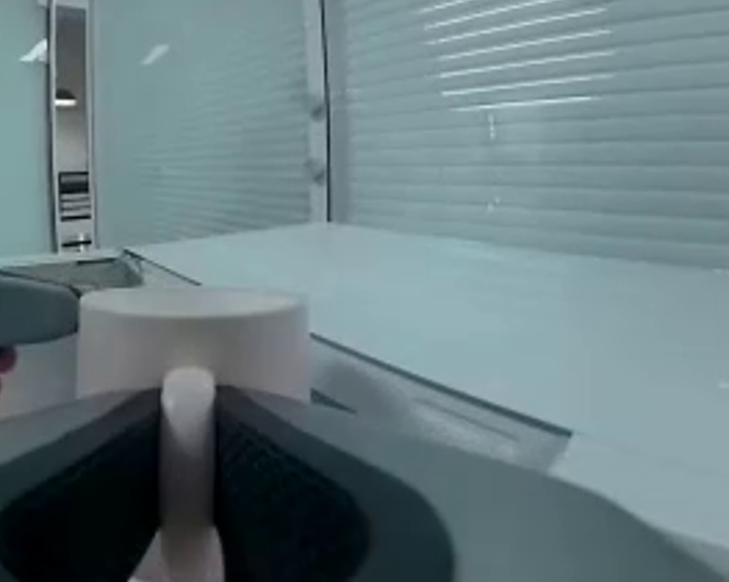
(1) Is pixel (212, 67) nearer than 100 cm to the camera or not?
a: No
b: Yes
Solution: b
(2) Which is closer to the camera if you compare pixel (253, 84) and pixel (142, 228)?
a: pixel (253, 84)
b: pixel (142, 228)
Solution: a
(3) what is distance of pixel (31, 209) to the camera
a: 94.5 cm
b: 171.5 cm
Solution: b
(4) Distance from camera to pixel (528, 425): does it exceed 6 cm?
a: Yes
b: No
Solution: a
